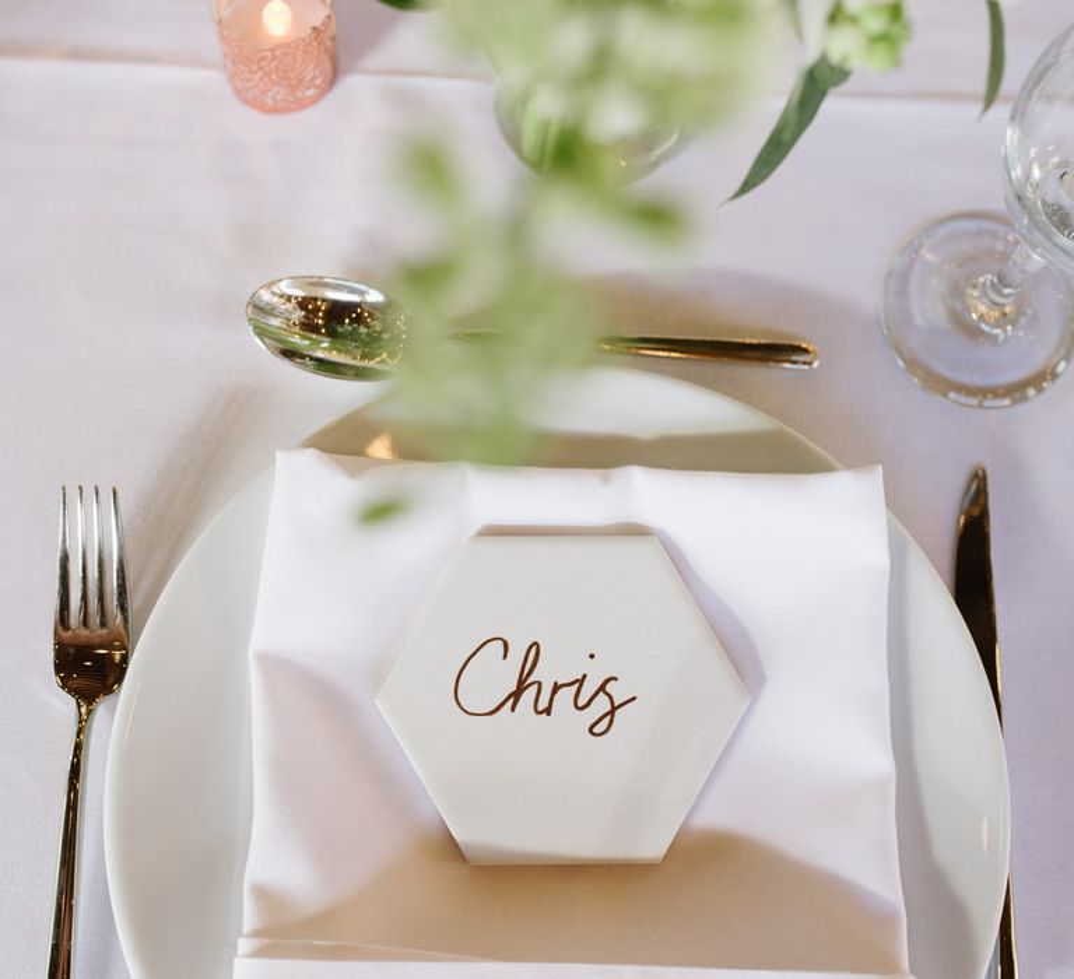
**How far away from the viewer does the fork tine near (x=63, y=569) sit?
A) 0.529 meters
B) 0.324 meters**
A

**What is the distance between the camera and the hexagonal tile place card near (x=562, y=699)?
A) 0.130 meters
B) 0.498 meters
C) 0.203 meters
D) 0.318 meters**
B

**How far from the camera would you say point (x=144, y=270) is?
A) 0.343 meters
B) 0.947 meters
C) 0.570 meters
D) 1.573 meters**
C

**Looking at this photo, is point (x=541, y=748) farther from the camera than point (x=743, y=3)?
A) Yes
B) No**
A

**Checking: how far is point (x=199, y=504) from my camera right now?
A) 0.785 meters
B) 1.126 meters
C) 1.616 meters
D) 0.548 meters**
D

